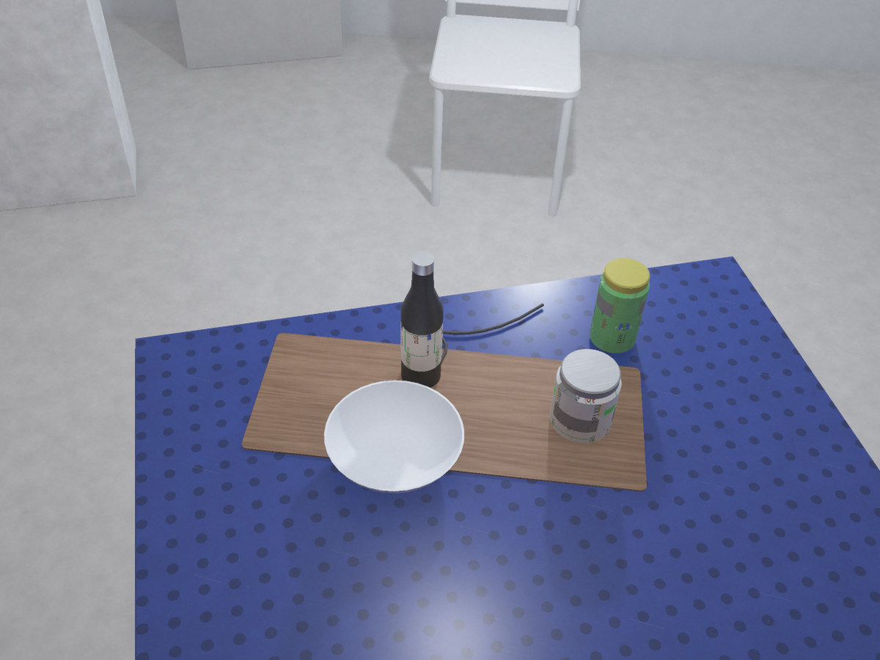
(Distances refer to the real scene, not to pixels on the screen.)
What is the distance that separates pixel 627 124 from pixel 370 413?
7.757ft

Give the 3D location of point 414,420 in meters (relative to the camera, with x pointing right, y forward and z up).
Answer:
(-0.036, 1.318, -0.129)

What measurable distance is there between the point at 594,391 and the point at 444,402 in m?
0.211

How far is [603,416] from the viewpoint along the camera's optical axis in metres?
1.271

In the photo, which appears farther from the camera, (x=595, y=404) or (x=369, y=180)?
(x=369, y=180)

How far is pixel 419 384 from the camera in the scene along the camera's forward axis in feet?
4.306

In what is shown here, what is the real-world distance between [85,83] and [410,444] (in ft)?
6.281

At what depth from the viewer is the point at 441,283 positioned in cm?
273.8

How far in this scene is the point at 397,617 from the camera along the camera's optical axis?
3.679ft

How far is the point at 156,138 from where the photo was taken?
3.222m

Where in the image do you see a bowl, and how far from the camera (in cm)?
[394,436], 130.7 cm

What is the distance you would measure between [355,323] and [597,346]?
384 mm

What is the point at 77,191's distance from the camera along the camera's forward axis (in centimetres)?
292.8

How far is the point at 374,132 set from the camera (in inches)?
129.46

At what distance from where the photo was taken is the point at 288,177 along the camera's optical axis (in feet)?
10.119

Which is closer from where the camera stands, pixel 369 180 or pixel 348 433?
pixel 348 433

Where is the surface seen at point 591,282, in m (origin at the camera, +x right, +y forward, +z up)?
(0.255, 1.557, 0.080)

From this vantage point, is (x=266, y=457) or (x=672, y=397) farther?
(x=672, y=397)
